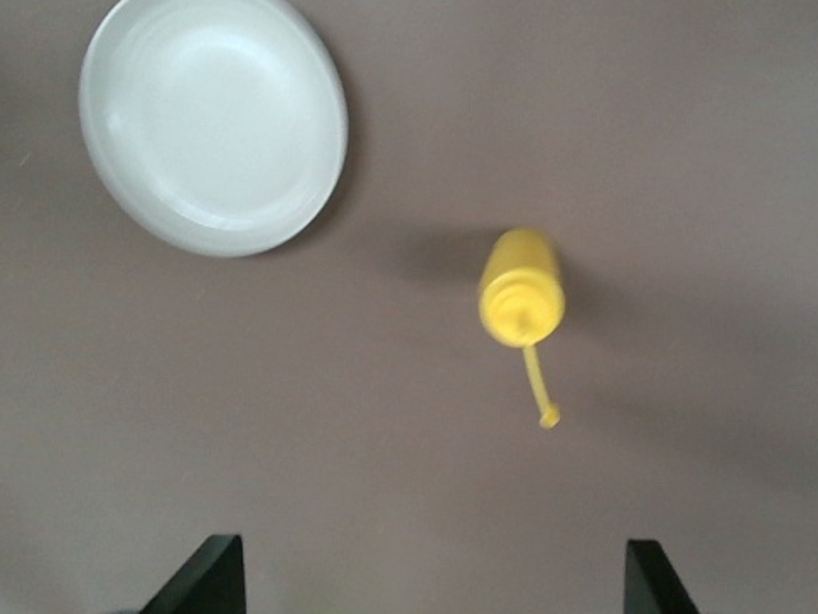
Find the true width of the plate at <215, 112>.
roughly 200 millimeters
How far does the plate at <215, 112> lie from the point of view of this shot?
Close to 503 millimeters.
